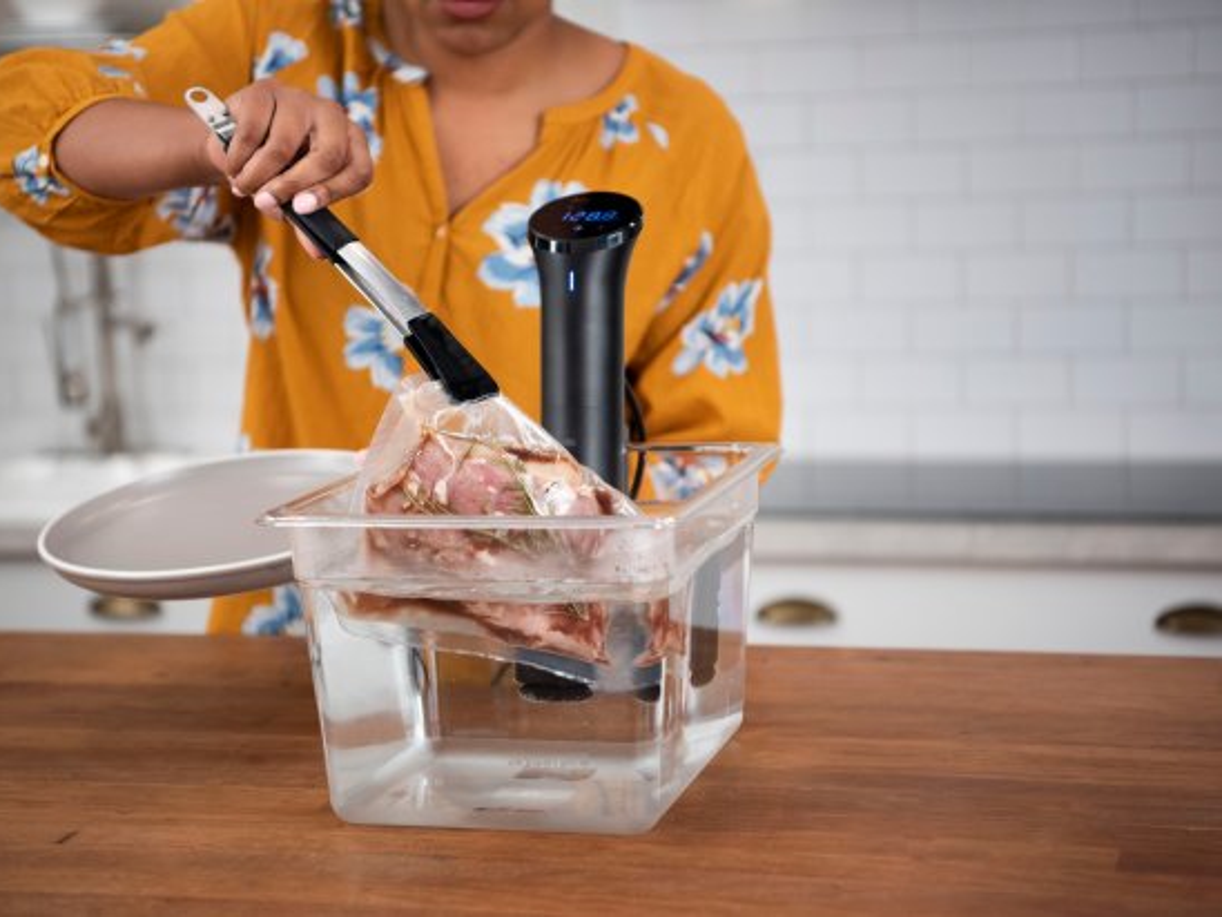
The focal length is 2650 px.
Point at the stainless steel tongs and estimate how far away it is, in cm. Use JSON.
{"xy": [373, 282], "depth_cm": 175.6}
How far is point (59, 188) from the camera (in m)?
2.217
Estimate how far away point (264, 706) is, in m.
1.984
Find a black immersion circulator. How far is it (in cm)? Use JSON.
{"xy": [583, 358], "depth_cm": 175.8}
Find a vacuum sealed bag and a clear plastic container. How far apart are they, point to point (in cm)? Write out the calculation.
Vacuum sealed bag: at (487, 552), depth ≈ 159.2 cm
Clear plastic container: at (513, 690), depth ≈ 164.9 cm
Difference across the image ≈ 8.9 cm
Depth difference = 164.9 - 159.2 = 5.7 cm
Distance = √(difference across the image² + depth difference²) = √(8.9² + 5.7²) = 10.6 cm
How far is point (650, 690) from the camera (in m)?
1.632
